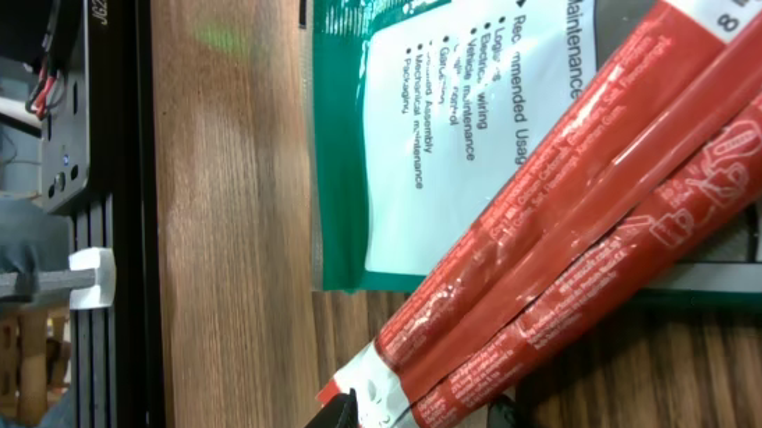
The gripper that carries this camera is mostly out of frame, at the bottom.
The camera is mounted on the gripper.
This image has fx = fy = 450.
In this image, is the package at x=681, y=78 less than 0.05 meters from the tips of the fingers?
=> No
